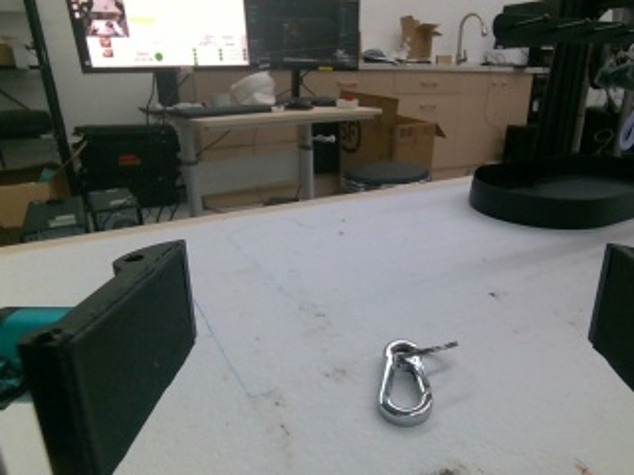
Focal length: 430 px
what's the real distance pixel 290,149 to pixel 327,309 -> About 2.12 metres.
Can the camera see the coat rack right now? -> no
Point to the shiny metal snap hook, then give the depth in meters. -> 405,382, 0.20 metres
